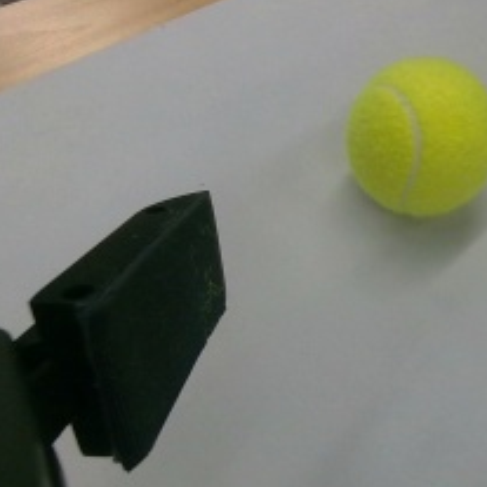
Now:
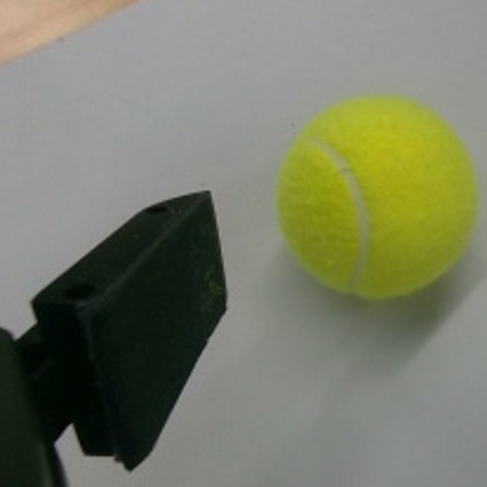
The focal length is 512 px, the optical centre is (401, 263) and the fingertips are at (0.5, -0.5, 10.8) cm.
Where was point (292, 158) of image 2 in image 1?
[362, 99]
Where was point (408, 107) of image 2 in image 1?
[451, 64]
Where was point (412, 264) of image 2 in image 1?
[452, 177]
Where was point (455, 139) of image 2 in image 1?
[485, 90]
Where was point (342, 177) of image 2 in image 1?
[402, 108]
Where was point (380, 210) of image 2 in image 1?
[430, 132]
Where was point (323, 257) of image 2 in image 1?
[385, 170]
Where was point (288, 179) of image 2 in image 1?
[358, 114]
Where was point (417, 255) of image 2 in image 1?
[456, 170]
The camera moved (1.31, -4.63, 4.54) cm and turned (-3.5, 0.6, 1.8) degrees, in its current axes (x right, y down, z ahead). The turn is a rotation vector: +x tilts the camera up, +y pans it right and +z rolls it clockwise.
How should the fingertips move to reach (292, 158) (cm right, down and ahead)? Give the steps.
Match in image 1: (362, 99)
Lens distortion: small
Corrected for the turn = (362, 99) rotated by (3.5, -0.6, -1.8) degrees = (350, 65)
Parallax in y = 65 - 158 = -93 px
Pixels from centre = 65 - 263 = -198 px
Depth = (focal length * move down - pixels from centre * move ahead) / parallax = (512 * (-4.63) - (-198) * 4.54) / (-93) = (-2370.56 - (-898.92)) / (-93) = -1471.64 / (-93) = 15.8 cm
Right of the camera = (x - centre x) * depth / focal length = (292 - 401) * 15.8 / 512 = -3.4 cm
Down from the camera = (y - centre y) * depth / focal length = (158 - 263) * 15.8 / 512 = -3.2 cm
From the fingertips = (right, down, depth) - fingertips = (-3.4, -3.2, 15.8) - (0.5, -0.5, 10.8) = (-3.9, -2.7, 5.0) cm
Between the fingers? no
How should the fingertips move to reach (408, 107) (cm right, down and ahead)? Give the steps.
Match in image 1: (451, 64)
Lens distortion: small
Corrected for the turn = (451, 64) rotated by (3.5, -0.6, -1.8) degrees = (440, 26)
Parallax in y = 26 - 107 = -81 px
Pixels from centre = 26 - 263 = -237 px
Depth = (focal length * move down - pixels from centre * move ahead) / parallax = (512 * (-4.63) - (-237) * 4.54) / (-81) = (-2370.56 - (-1075.98)) / (-81) = -1294.58 / (-81) = 16.0 cm
Right of the camera = (x - centre x) * depth / focal length = (408 - 401) * 16.0 / 512 = 0.2 cm
Down from the camera = (y - centre y) * depth / focal length = (107 - 263) * 16.0 / 512 = -4.9 cm
From the fingertips = (right, down, depth) - fingertips = (0.2, -4.9, 16.0) - (0.5, -0.5, 10.8) = (-0.3, -4.4, 5.2) cm
Between the fingers? no
